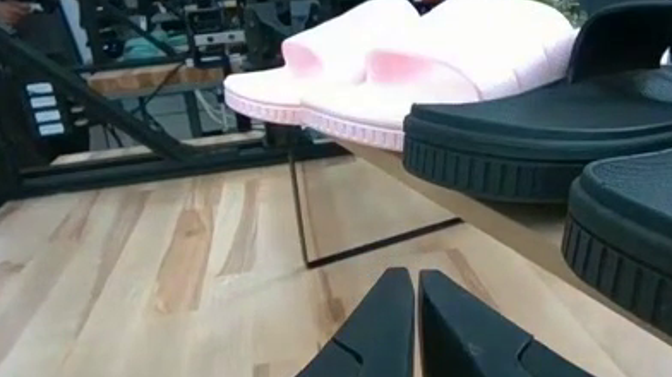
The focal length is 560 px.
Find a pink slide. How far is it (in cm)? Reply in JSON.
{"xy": [486, 50], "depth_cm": 26.2}
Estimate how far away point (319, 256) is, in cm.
49.8
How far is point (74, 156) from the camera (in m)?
0.811
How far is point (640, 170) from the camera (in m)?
0.147
